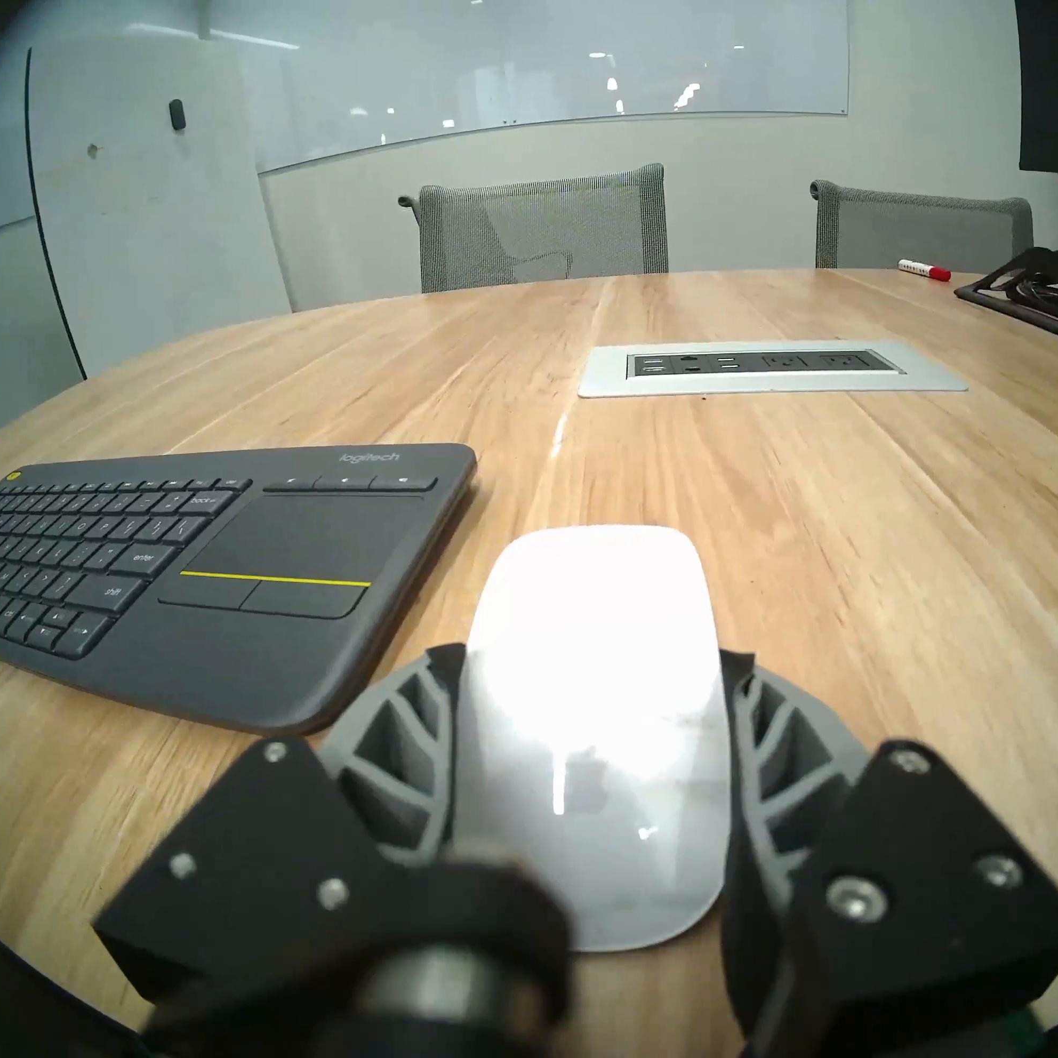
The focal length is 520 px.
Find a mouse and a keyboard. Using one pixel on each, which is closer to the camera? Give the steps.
Mouse: pixel (591, 766), depth ~ 8.9 cm
Keyboard: pixel (231, 589), depth ~ 15.4 cm
Depths: 8.9 < 15.4
Closer: mouse
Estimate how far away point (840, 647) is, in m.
0.137
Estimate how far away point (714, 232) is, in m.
2.252
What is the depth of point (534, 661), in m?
0.104
